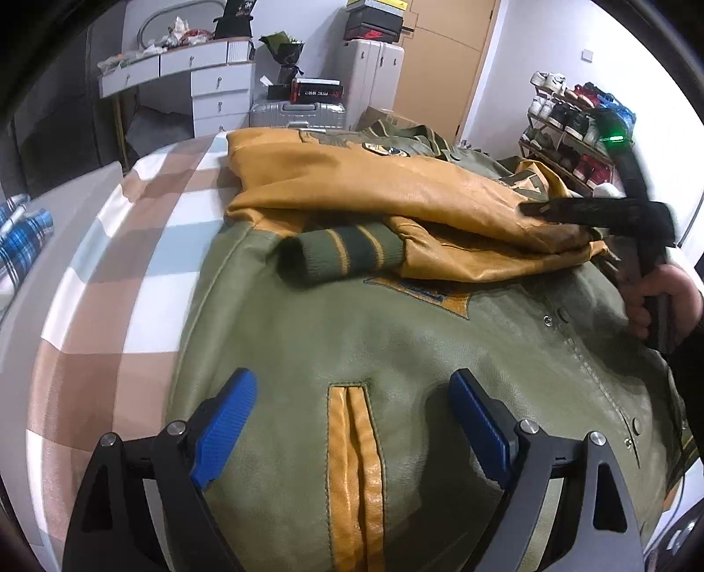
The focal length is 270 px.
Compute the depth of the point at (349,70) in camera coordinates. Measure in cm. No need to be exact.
~104 cm

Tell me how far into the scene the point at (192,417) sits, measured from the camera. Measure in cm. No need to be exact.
~7 cm

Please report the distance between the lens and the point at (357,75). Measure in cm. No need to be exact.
~103 cm

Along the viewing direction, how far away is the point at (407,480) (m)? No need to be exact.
~0.08 m

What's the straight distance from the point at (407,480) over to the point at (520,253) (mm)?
~190 mm

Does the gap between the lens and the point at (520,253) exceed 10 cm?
Yep

